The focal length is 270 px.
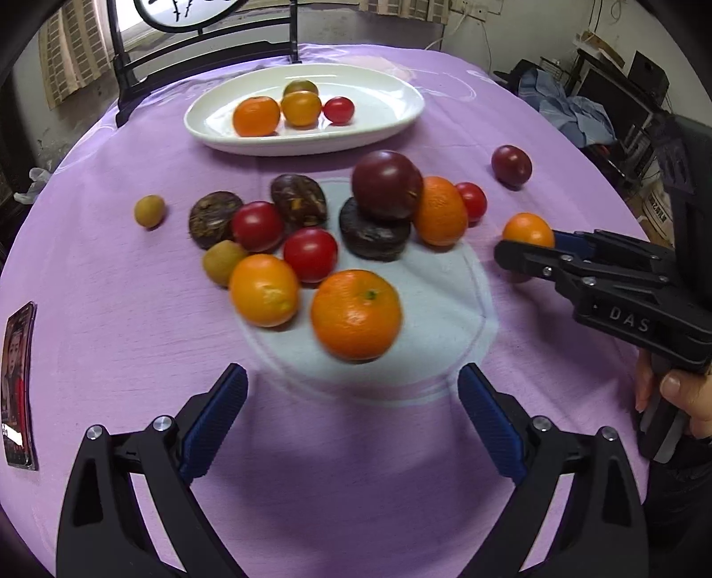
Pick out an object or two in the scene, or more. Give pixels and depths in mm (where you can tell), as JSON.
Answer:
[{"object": "rough orange", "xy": [354, 313], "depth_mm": 113}, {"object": "small yellow fruit", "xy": [150, 211], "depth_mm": 158}, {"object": "phone", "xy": [17, 382]}]

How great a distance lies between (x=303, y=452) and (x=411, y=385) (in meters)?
0.062

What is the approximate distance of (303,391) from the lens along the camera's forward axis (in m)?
0.124

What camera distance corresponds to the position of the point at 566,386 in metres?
0.127

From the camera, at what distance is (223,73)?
13.84 inches

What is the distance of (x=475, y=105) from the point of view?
0.309 m

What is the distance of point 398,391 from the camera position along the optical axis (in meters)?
0.126

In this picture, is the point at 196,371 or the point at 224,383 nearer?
the point at 224,383

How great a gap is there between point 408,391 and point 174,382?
124mm

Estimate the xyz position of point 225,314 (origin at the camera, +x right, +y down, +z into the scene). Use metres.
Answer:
(-0.070, 0.012, 0.141)

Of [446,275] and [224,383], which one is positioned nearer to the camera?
[224,383]

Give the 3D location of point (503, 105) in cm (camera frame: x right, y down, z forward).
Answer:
(25.8, -32.0, 33.1)

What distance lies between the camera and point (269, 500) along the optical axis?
0.314 feet

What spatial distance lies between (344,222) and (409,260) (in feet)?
0.152

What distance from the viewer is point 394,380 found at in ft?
0.423

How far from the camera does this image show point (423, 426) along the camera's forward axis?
0.387 feet

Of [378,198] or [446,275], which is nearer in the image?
[378,198]

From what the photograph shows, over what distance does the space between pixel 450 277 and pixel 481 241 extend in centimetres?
4.5
